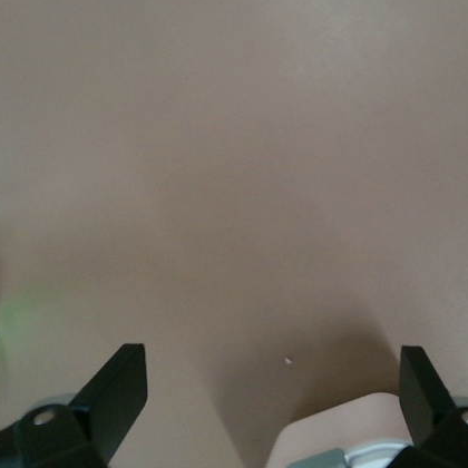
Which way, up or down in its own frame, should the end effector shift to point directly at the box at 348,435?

Down.

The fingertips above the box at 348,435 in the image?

Yes.

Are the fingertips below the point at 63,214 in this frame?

Yes.

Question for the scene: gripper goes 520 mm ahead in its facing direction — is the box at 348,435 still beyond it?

No.

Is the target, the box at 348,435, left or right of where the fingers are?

Right.

